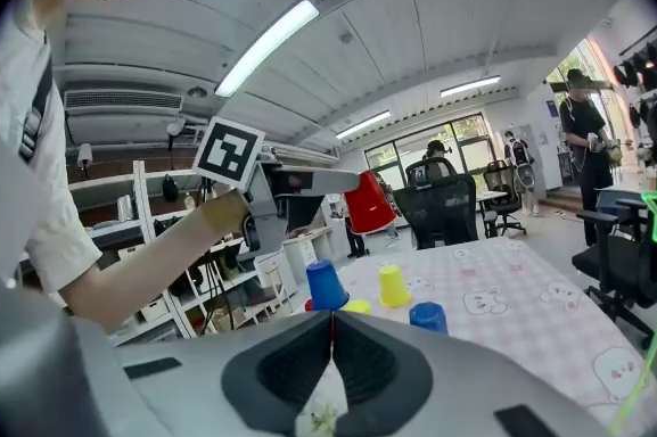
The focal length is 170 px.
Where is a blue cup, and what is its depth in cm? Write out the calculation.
Position in the image: (325, 286)
Edge pixels: (310, 288), (339, 283)
Size in pixels = √((339 − 310)² + (288 − 283)²) = 29 px
Actual size ≈ 5.2 cm
Depth = focal length × actual size ÷ size in pixels = 170 × 5.2 ÷ 29 = 30.5 cm
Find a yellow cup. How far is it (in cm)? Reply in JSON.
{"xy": [393, 293], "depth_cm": 35.7}
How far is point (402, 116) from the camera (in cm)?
378.9
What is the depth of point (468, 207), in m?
0.808
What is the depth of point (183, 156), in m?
1.919
